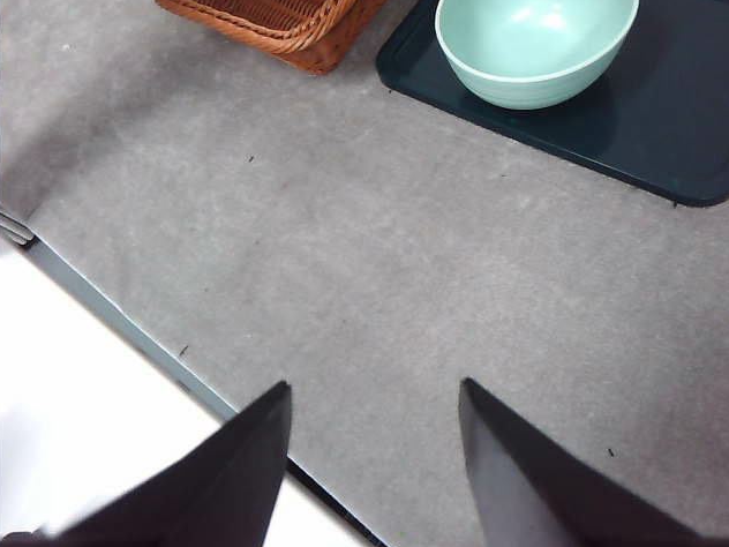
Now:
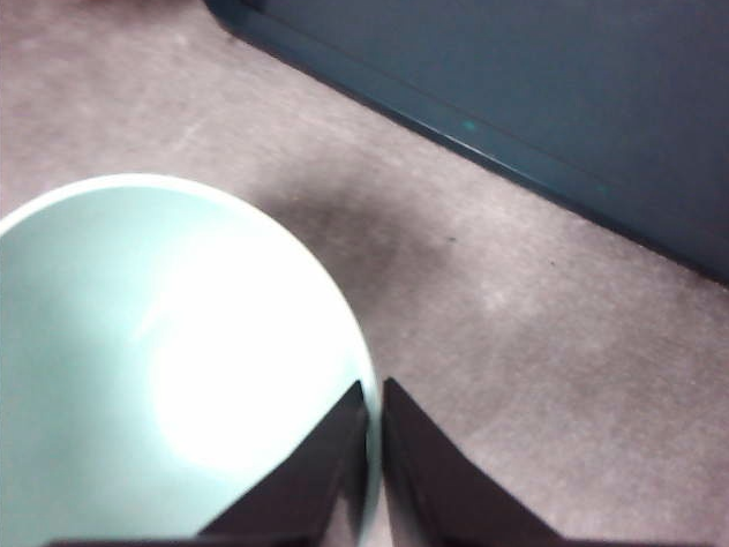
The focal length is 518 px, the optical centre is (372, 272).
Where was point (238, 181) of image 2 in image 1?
[391, 153]
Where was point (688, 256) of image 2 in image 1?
[624, 174]
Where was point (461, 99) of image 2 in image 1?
[509, 111]
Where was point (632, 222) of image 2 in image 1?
[596, 160]
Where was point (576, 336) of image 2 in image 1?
[567, 217]
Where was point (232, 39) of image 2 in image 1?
[391, 90]
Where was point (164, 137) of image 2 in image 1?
[353, 135]
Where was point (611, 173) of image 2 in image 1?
[586, 140]
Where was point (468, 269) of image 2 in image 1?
[511, 188]
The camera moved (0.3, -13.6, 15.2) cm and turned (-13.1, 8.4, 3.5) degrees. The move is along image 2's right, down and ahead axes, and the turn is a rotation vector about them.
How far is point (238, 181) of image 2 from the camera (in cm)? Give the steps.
In image 1: (391, 153)
Lens distortion: small
Corrected for the turn = (391, 153) rotated by (13.1, -8.4, -3.5) degrees = (301, 19)
Shift in y = 19 - 181 = -162 px
Pixels from centre = 19 - 272 = -253 px
Depth = (focal length * move down - pixels from centre * move ahead) / shift = (518 * (-13.6) - (-253) * 15.2) / (-162) = (-7044.8 - (-3845.6)) / (-162) = -3199.2 / (-162) = 19.7 cm
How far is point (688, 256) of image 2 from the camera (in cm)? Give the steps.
In image 1: (624, 174)
Lens distortion: small
Corrected for the turn = (624, 174) rotated by (13.1, -8.4, -3.5) degrees = (540, 40)
Shift in y = 40 - 256 = -216 px
Pixels from centre = 40 - 272 = -232 px
Depth = (focal length * move down - pixels from centre * move ahead) / shift = (518 * (-13.6) - (-232) * 15.2) / (-216) = (-7044.8 - (-3526.4)) / (-216) = -3518.4 / (-216) = 16.3 cm
